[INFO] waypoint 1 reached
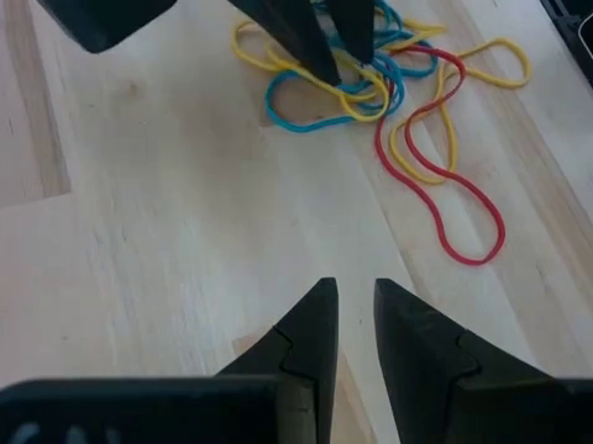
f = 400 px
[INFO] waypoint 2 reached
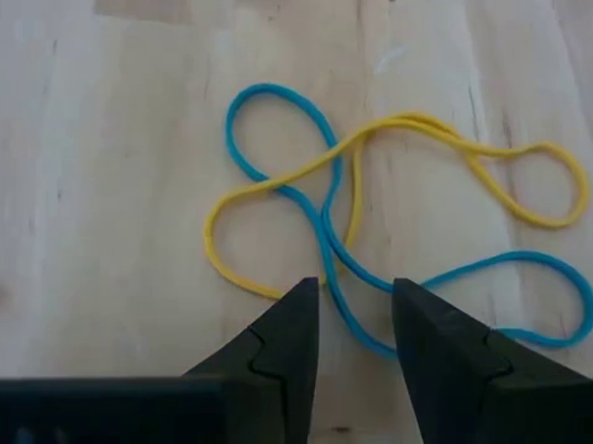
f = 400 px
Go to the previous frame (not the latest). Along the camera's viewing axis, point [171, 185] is 182 millimeters out.
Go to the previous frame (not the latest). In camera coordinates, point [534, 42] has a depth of 262 millimeters.
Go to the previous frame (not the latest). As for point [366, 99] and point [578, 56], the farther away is point [578, 56].
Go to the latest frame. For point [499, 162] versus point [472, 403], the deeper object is point [499, 162].
